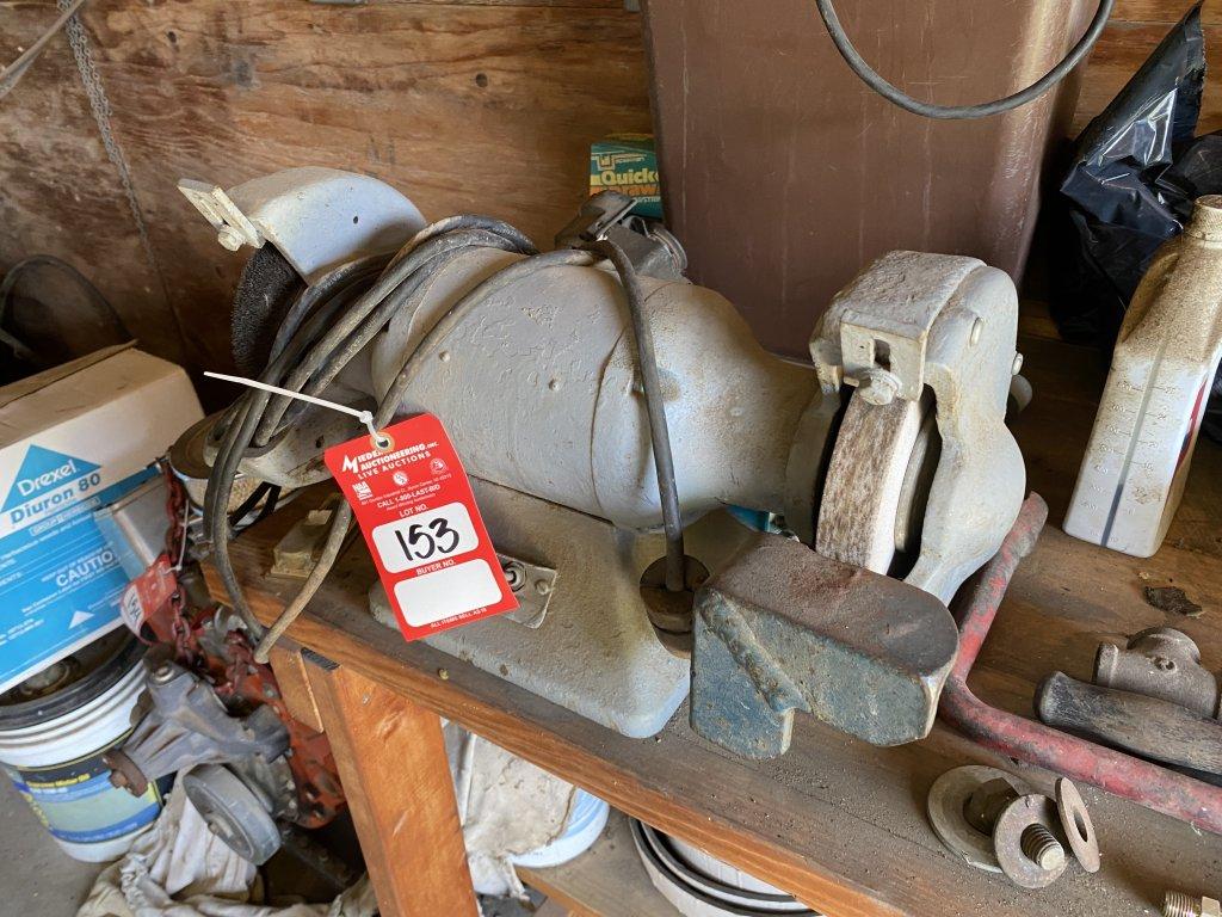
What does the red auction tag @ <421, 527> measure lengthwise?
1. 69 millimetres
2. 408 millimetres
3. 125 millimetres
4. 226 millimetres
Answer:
3
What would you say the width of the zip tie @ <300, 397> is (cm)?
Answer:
0.3 centimetres.
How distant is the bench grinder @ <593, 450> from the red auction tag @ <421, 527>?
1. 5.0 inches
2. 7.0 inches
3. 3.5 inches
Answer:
1
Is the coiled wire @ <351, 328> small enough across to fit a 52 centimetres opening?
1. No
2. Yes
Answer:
2
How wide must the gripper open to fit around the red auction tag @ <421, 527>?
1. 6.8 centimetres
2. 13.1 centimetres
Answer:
1
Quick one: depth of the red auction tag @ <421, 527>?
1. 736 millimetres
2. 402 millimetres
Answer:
1
